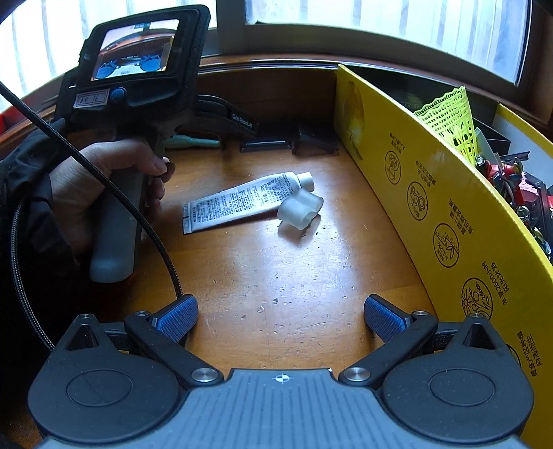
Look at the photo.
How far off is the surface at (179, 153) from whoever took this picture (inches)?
About 11.4 inches
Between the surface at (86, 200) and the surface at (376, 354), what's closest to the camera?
The surface at (376, 354)
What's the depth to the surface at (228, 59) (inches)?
About 11.3 inches
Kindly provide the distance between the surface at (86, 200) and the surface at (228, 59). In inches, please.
About 11.0 inches
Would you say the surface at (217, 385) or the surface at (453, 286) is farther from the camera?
The surface at (453, 286)
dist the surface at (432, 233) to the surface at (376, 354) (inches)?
About 4.9 inches
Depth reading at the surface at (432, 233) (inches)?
About 6.2 inches
